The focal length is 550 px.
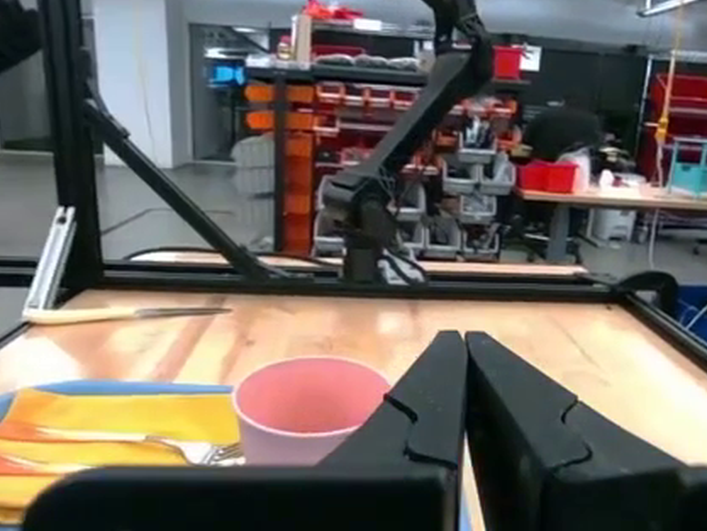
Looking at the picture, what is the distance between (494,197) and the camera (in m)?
2.129

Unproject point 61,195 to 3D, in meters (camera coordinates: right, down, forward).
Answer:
(-0.342, -0.082, 0.677)

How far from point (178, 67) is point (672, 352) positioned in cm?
498.7

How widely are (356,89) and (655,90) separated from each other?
2198mm

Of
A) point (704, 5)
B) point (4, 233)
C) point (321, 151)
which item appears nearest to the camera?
point (321, 151)

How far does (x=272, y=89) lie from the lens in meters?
2.382

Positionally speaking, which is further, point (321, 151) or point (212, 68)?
point (212, 68)

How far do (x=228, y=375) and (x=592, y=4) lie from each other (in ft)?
15.915

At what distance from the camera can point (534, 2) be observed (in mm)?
4328

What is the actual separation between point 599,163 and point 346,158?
1100 millimetres

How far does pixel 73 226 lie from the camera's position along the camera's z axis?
2.239ft

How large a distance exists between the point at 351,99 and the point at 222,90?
3.096m

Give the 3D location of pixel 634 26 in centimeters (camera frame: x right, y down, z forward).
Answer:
(232.7, -197.9, 427.3)

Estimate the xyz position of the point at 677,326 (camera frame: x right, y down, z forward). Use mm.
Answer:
(380, 72, 607)

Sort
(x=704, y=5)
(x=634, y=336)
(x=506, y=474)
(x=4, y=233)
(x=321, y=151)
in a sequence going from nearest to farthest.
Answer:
(x=506, y=474) → (x=634, y=336) → (x=321, y=151) → (x=4, y=233) → (x=704, y=5)

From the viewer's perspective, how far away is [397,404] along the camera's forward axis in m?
0.072

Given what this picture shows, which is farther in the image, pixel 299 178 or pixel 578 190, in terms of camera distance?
pixel 299 178

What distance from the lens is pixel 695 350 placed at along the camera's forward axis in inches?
22.07

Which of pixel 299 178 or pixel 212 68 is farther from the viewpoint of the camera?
pixel 212 68

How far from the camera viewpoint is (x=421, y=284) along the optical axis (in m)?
0.728

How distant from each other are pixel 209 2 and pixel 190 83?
700 millimetres

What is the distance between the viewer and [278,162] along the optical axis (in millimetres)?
2417

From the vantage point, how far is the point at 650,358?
561 millimetres
